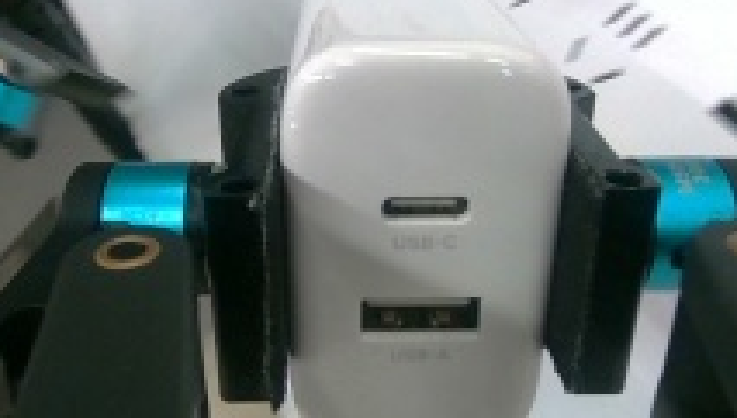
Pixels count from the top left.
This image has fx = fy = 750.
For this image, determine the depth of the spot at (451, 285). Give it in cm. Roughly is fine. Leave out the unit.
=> 9
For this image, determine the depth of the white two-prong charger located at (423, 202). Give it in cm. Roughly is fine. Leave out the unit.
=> 9
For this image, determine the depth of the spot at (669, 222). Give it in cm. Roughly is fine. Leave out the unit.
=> 9
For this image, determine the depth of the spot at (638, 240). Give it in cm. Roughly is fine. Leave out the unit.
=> 8
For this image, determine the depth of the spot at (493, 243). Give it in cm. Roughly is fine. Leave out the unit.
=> 9
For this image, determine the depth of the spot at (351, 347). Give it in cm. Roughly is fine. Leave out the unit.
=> 10
